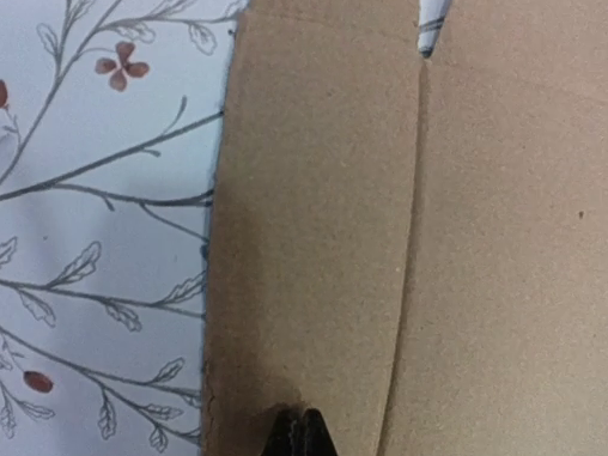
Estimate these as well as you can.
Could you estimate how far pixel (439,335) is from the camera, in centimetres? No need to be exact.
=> 10 centimetres.
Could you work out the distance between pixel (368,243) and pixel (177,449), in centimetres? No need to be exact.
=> 7 centimetres.
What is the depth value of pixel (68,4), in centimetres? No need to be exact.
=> 8 centimetres.
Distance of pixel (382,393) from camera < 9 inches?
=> Yes.
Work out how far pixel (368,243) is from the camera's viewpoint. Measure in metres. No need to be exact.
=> 0.10 metres.
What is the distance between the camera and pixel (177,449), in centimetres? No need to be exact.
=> 9 centimetres.
